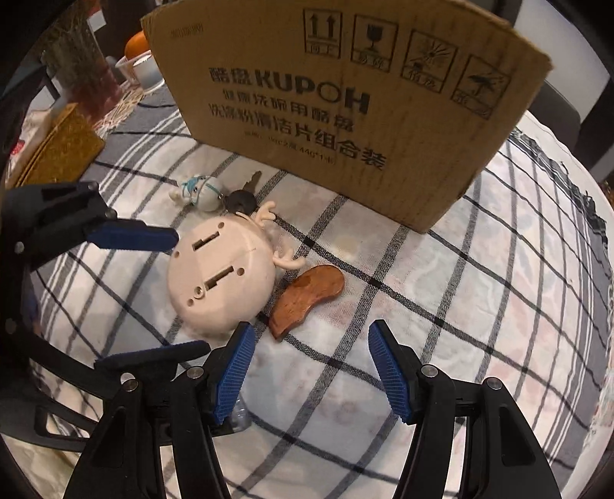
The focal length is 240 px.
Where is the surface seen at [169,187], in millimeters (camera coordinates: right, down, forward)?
(-127, -69, 178)

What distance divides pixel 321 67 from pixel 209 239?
0.11m

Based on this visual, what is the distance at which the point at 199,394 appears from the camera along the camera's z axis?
66mm

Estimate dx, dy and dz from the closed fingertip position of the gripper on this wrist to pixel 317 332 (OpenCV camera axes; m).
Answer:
(0.003, 0.005, 0.010)

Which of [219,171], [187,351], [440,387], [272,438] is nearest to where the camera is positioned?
[440,387]

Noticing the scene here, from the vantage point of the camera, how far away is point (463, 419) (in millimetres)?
114

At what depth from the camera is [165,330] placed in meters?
0.14

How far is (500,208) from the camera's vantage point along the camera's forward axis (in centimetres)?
17.0

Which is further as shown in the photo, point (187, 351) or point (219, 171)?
point (219, 171)

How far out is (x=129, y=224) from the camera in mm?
104

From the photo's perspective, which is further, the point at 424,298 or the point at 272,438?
the point at 424,298

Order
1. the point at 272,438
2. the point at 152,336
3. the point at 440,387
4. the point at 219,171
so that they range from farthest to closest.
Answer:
the point at 219,171
the point at 152,336
the point at 272,438
the point at 440,387

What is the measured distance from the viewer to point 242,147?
17.2 centimetres

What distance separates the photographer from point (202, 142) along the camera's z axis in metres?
0.19

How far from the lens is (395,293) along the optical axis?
146 millimetres

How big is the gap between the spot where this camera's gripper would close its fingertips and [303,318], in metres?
0.008

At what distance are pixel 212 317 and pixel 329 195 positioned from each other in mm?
117

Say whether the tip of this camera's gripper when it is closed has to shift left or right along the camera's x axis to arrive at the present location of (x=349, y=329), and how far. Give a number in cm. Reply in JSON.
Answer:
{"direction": "right", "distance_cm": 2.2}

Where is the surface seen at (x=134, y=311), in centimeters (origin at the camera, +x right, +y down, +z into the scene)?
(-13.5, 3.6, 14.2)

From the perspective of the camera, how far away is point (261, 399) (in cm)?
12.5

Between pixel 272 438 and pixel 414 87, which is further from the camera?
pixel 272 438

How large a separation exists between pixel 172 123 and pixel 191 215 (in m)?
0.15

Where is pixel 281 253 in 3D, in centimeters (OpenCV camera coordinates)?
(-1.9, -0.7, 15.6)

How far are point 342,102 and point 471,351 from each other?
0.17 metres

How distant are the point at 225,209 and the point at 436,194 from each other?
0.470 ft

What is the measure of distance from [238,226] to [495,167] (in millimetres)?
269

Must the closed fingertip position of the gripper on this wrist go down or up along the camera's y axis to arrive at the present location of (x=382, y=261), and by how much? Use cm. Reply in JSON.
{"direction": "up", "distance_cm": 3.8}
